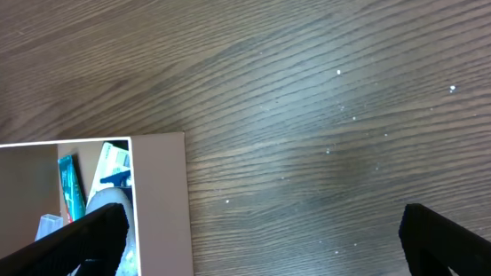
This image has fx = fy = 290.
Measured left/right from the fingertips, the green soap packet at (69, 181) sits 23.8 cm left.
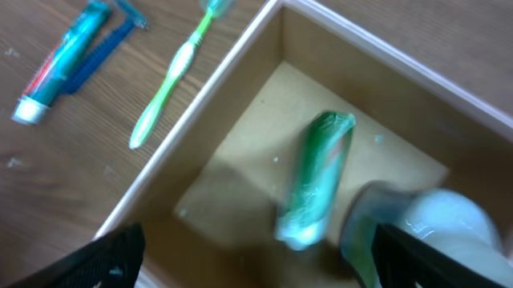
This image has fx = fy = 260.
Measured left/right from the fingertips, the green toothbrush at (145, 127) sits 10.9 cm left.
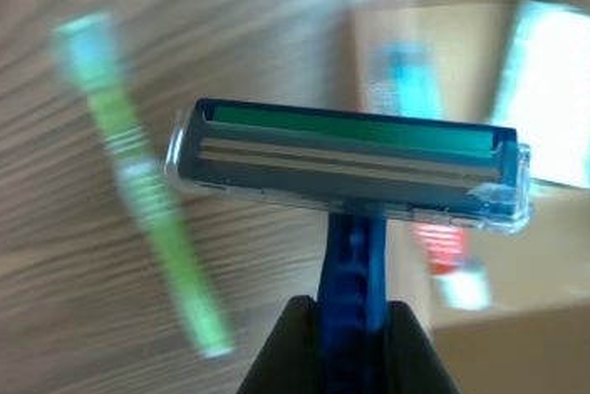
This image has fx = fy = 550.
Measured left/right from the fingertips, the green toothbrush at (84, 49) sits 13.1 cm left.
